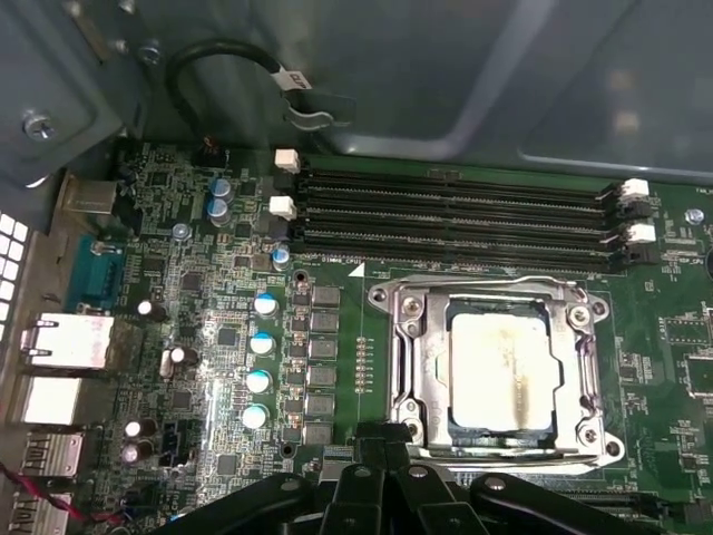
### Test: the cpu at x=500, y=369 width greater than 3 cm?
yes

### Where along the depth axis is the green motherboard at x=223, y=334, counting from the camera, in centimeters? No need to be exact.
17

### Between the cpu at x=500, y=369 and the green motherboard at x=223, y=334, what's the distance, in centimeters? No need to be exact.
11

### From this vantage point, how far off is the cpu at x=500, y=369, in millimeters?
171

